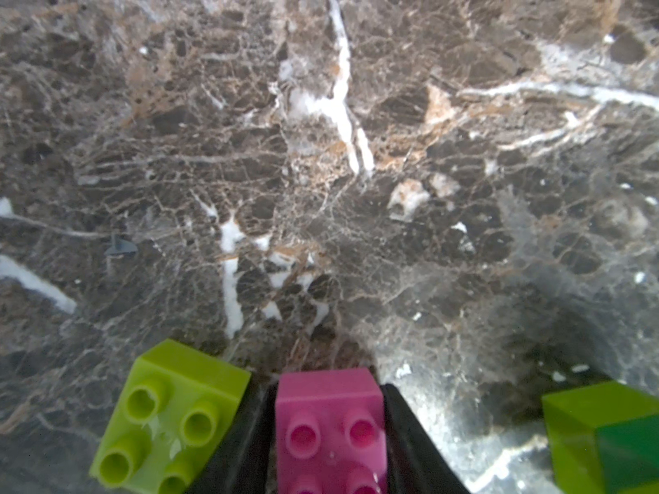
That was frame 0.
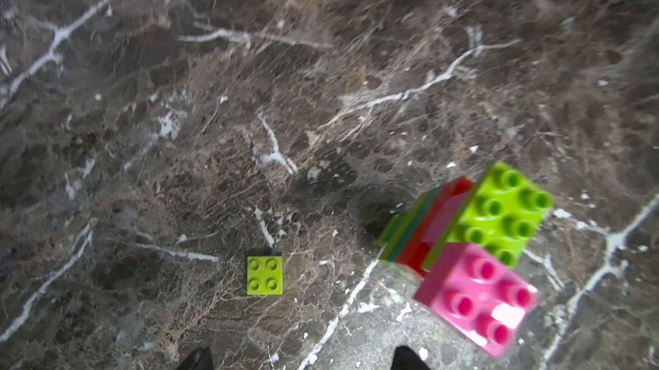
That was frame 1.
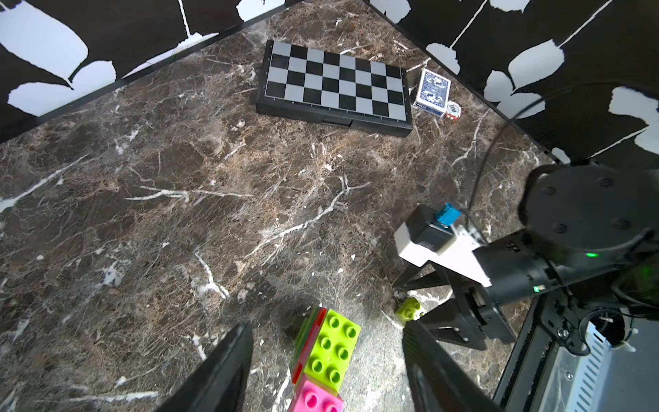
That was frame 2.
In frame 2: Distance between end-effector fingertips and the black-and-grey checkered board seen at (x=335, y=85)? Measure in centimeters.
41
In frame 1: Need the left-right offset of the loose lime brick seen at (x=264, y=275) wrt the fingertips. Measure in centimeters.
left: 3
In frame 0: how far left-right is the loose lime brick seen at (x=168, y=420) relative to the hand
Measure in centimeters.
left: 4
